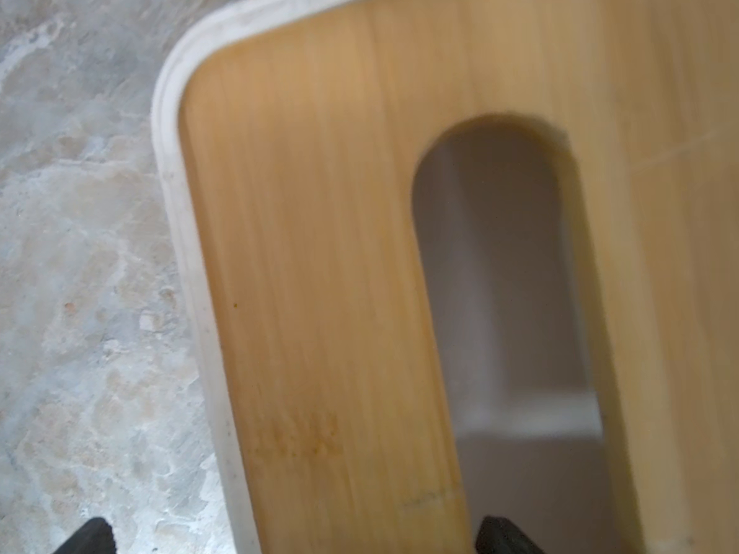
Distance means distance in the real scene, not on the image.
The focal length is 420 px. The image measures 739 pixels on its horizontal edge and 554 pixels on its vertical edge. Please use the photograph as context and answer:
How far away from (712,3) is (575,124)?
0.094 ft

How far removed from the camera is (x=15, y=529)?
13.9 cm

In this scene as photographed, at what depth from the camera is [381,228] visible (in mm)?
84

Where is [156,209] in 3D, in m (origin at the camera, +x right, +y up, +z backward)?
(-0.079, 0.023, -0.143)

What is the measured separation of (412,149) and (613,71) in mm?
38

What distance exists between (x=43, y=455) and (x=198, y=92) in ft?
0.485

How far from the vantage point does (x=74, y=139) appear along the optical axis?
0.141 metres

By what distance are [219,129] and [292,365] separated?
4.7cm

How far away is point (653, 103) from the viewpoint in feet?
0.294

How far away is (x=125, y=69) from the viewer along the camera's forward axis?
142 mm

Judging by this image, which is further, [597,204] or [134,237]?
[134,237]

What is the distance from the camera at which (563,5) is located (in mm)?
88

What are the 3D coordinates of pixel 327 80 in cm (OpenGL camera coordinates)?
(-0.9, 3.6, -8.4)

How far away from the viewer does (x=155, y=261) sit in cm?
14.3

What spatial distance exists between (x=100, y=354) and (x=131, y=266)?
0.033m

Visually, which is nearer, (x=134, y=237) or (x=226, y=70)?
(x=226, y=70)

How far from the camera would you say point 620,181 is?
0.293 ft

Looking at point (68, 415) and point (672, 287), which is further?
point (68, 415)

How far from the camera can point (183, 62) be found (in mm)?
82

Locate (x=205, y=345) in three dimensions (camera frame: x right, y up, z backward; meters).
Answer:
(-0.034, -0.013, -0.080)

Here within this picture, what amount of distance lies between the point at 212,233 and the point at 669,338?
8.9 centimetres
